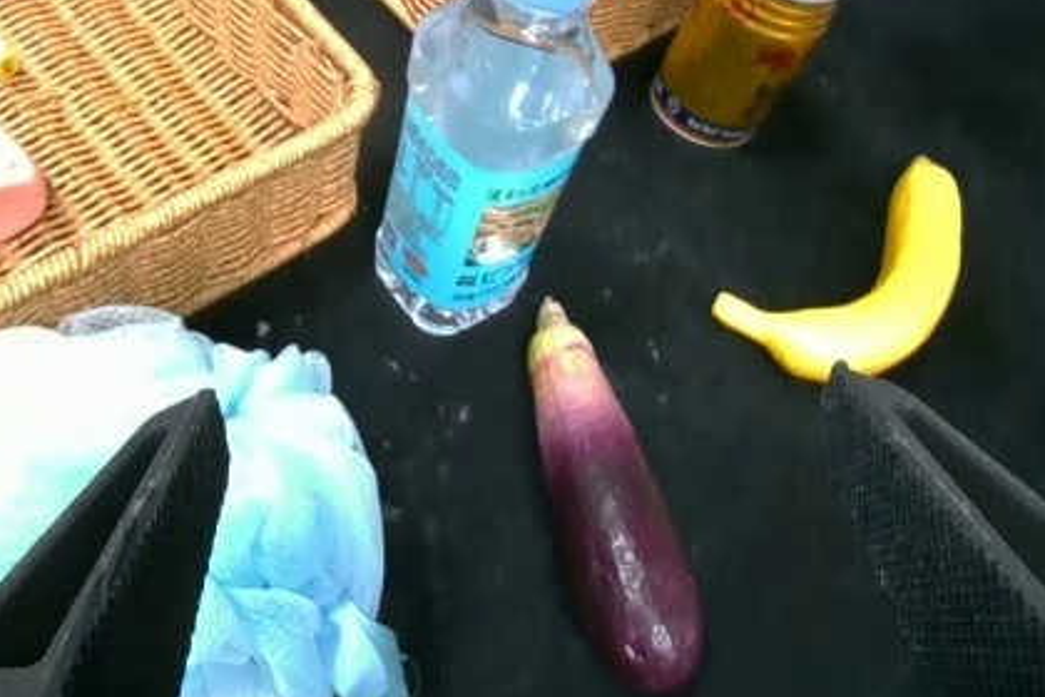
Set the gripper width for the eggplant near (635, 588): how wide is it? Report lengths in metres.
0.038 m
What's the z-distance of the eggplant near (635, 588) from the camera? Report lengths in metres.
0.284 m
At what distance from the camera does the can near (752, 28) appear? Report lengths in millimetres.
384 mm
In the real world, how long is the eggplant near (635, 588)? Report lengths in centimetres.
16.6 cm
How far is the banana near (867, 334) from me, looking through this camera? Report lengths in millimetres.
371 mm
